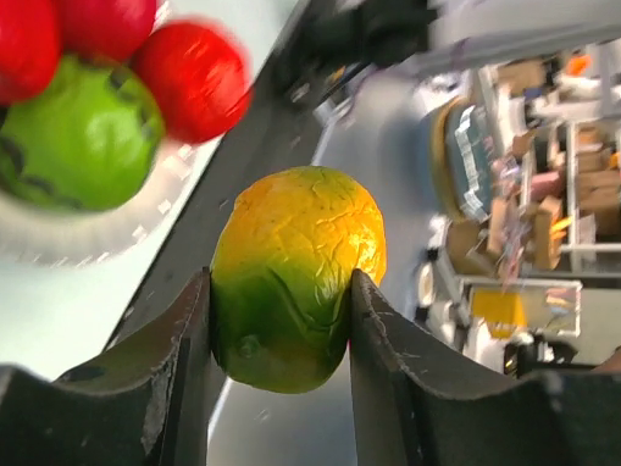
1. If the red fruit at (192, 65) should be pushed toward the green fruit at (77, 145), do the fingers go on its right or left side in the camera image?
right
2. Would a hand coming straight in from the left edge of the frame pass the red fruit at (192, 65)'s horizontal position before reaching the green fruit at (77, 145)'s?
no
